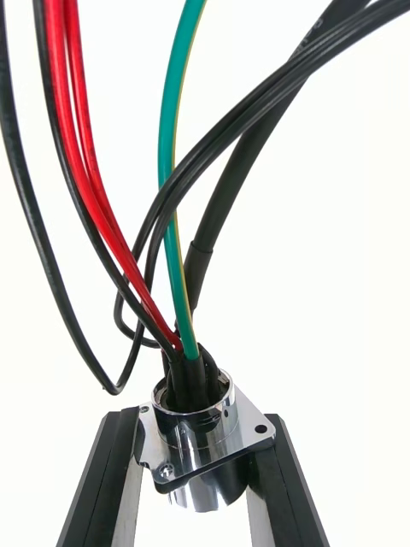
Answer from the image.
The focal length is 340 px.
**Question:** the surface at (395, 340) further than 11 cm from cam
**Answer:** Yes

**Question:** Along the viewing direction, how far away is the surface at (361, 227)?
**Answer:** 16.0 cm

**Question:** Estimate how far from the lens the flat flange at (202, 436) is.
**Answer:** 9.6 cm

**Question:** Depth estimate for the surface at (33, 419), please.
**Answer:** 20.4 cm

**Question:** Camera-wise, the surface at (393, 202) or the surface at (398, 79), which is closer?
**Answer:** The surface at (398, 79)

